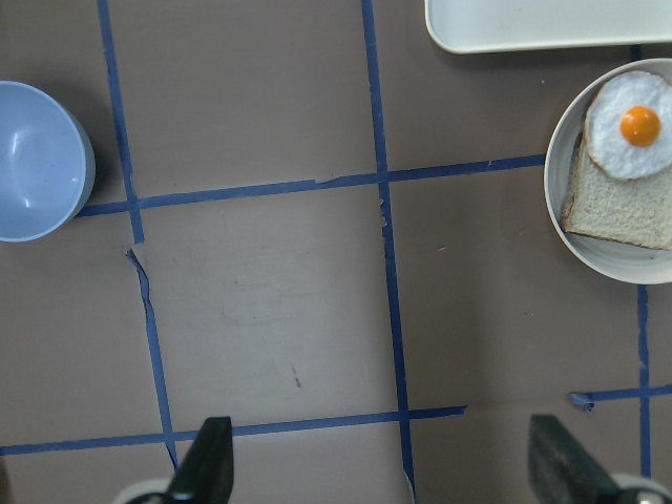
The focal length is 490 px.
gripper to the bread: go left or go right?
[A] left [B] right
B
how much left or right till im lined up with the fried egg
[A] 235 mm right [B] 235 mm left
A
depth of the bread
[A] 701 mm [B] 438 mm
B
